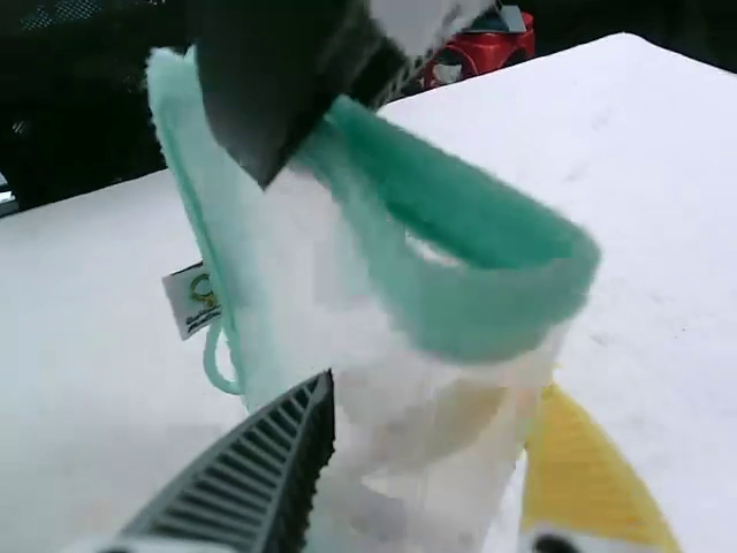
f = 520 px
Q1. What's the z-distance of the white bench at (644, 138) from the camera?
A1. 47.9 centimeters.

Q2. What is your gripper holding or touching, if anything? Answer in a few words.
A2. a white and teal fabric item

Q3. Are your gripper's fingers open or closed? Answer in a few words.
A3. at least partly open

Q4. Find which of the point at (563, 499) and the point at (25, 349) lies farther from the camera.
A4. The point at (25, 349).

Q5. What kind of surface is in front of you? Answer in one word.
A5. table

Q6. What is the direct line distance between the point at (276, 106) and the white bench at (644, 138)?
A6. 48.5 centimeters.

